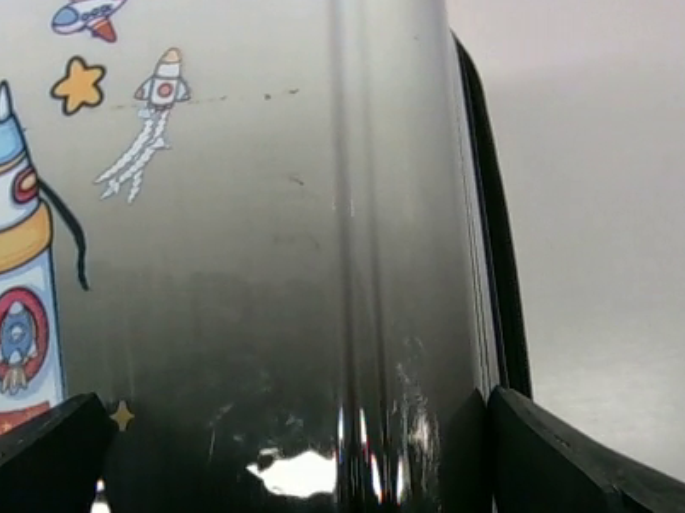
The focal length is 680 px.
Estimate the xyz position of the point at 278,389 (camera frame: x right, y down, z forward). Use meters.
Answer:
(-0.014, 0.028, 0.141)

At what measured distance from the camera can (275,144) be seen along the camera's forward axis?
16.0 centimetres

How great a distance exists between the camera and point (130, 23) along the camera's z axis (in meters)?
0.177

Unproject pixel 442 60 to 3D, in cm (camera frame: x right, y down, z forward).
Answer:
(2.4, -4.7, 16.8)

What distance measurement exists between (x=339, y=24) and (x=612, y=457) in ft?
0.385

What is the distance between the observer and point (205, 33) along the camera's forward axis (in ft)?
0.567

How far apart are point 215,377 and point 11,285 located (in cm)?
5.6

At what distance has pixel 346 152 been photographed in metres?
0.156

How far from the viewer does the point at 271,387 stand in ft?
0.464

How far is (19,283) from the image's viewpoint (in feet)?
0.513

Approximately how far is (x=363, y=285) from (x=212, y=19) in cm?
8.1

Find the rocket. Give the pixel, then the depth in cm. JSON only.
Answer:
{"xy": [14, 295], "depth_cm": 15.6}

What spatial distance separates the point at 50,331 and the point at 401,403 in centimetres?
8.2

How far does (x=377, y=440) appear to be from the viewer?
0.134 meters

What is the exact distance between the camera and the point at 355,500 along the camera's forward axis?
0.429ft
